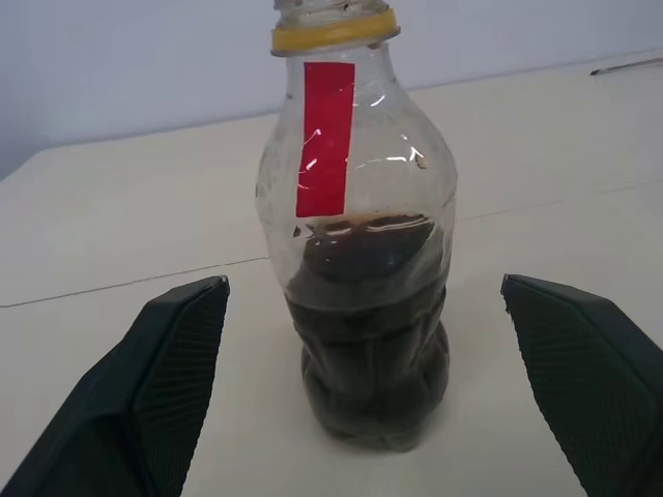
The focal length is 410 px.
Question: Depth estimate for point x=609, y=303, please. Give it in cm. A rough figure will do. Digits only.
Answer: 7

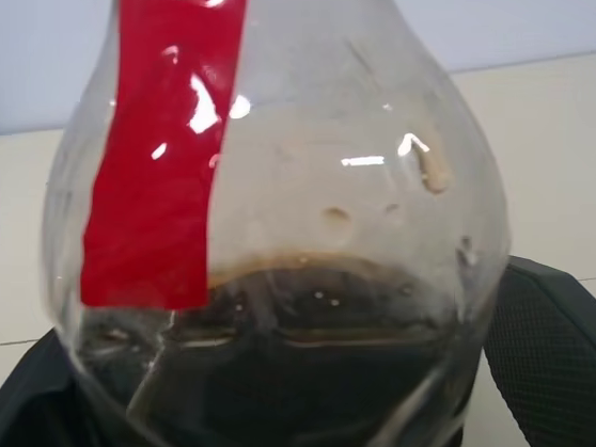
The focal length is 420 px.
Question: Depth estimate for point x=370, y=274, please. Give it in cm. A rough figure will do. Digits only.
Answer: 12

